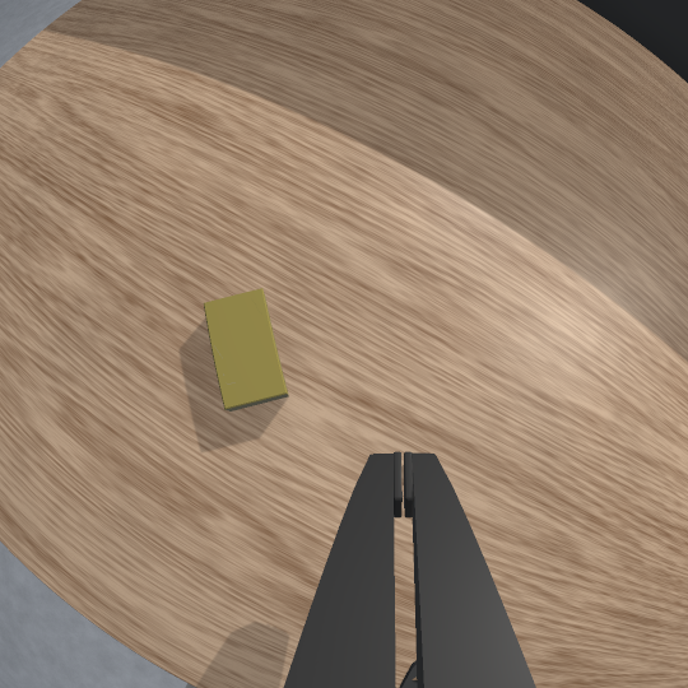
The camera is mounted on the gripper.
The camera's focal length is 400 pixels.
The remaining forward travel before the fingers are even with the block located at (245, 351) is 4.9 cm.
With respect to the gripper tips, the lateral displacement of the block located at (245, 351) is 6.1 cm left.
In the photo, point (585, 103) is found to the right of the gripper.
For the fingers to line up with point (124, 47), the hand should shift 19.3 cm left.
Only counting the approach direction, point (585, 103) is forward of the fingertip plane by 24.2 cm.
